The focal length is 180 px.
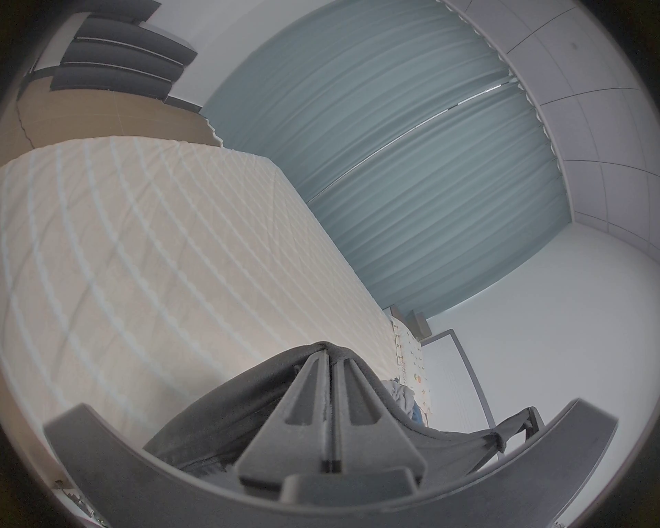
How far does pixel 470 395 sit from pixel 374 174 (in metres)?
1.811

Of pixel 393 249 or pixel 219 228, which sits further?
pixel 393 249

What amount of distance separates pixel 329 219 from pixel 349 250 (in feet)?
1.116

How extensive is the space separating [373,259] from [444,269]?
2.338 feet

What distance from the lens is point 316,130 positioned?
128.8 cm

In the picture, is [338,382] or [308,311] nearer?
[338,382]

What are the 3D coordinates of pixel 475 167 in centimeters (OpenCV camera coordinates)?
(125.5, -82.6, 114.1)

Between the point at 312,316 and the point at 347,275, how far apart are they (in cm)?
59.6

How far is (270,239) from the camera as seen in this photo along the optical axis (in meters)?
0.639

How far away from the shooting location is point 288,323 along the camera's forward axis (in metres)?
0.492

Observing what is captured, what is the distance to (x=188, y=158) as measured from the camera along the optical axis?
0.434 meters

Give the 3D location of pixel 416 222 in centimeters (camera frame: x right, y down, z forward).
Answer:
(75.4, -35.6, 143.0)

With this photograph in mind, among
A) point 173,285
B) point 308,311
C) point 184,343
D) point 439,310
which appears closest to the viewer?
point 184,343

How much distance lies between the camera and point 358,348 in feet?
2.487

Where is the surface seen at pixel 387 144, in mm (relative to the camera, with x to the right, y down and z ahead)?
(468, -963, 1237)

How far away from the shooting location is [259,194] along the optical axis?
731 millimetres

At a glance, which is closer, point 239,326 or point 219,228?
point 239,326

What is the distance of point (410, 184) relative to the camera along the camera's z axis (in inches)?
52.09

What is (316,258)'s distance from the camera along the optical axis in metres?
0.884

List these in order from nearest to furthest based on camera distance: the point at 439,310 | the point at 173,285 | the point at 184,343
the point at 184,343, the point at 173,285, the point at 439,310

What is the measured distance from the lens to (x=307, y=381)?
2.65 inches

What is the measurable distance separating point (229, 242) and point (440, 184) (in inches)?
62.19

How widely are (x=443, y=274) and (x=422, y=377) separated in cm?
98.1
